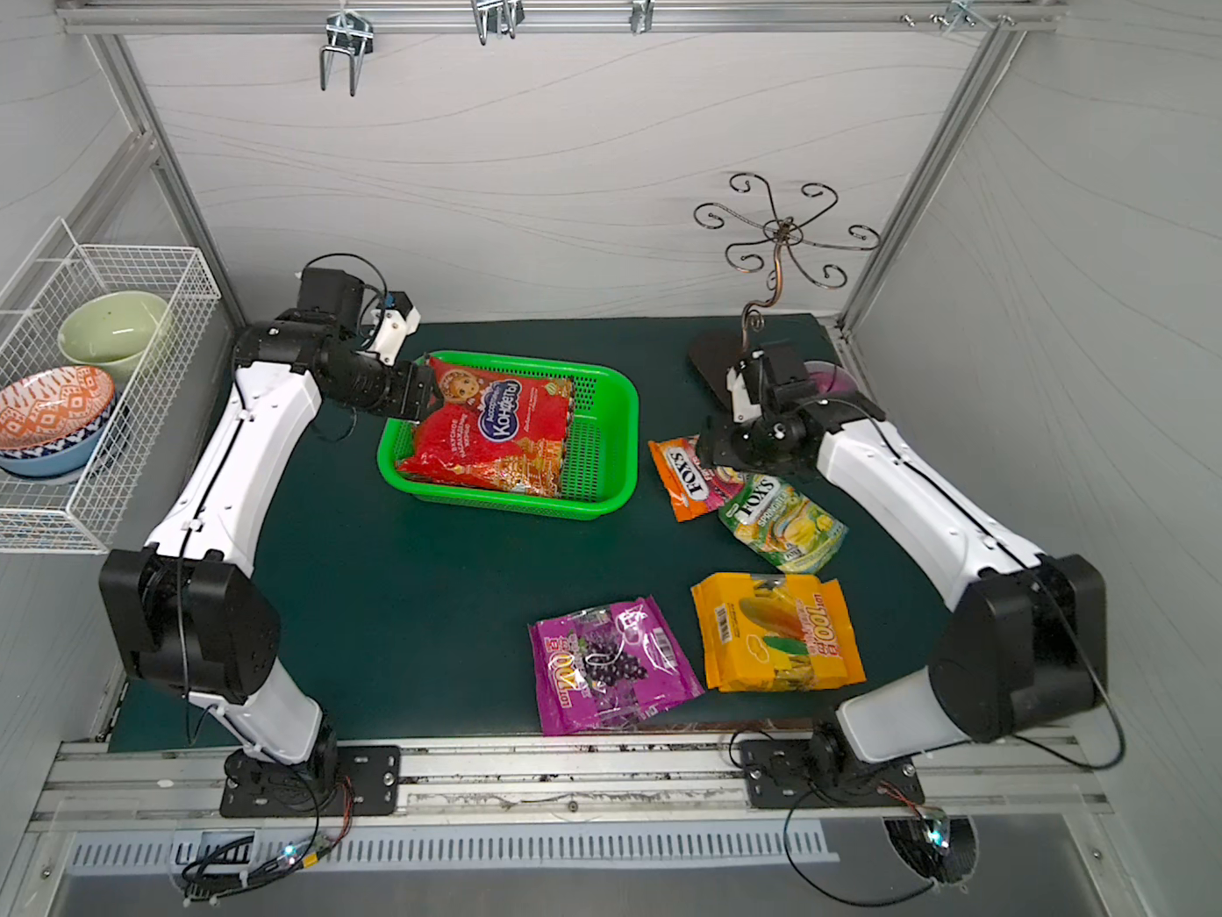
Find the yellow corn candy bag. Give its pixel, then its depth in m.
(761, 632), 0.808 m
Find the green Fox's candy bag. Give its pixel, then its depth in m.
(782, 524), 0.936 m
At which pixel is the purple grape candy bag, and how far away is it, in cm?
(613, 665), 78.5 cm
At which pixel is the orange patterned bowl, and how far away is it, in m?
(42, 407), 0.648 m
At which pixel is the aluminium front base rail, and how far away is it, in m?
(137, 780), 0.763 m
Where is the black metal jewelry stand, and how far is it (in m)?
(782, 234), 0.917 m
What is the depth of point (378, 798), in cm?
73.8
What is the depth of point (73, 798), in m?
0.741
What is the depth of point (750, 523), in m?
0.943
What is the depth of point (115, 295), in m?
0.735
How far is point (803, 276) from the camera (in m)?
0.843
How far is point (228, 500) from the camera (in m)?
0.472
